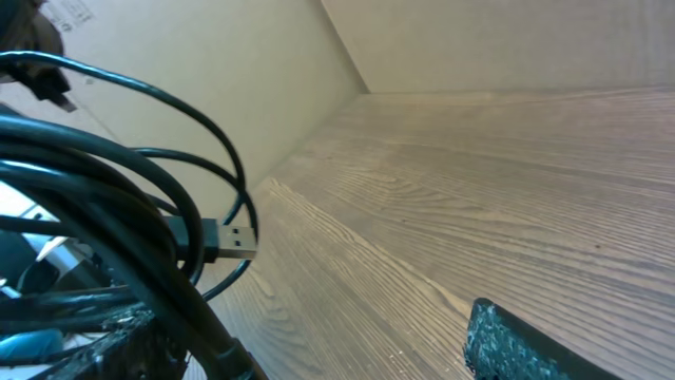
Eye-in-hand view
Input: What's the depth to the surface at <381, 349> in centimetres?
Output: roughly 37.3 cm
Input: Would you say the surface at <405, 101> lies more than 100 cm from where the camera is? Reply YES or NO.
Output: NO
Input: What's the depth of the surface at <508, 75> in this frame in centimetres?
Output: roughly 59.3 cm
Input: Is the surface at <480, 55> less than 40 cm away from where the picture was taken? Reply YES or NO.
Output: NO
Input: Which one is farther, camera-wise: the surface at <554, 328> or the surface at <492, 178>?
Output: the surface at <492, 178>
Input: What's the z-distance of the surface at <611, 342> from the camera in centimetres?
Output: roughly 26.7 cm
